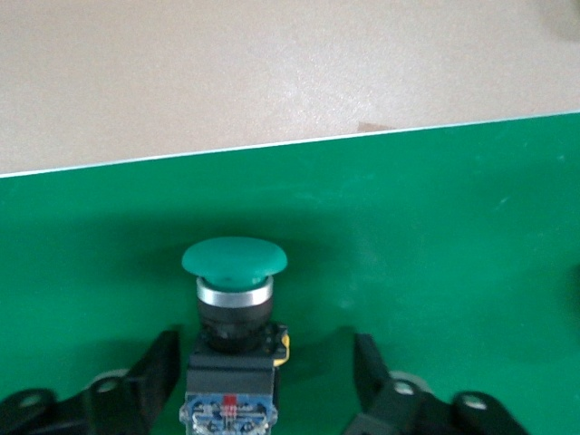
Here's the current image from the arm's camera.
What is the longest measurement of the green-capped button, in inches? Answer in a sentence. It comes to about 1.6 inches.
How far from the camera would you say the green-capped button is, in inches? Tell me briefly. Depth: 5.3 inches.
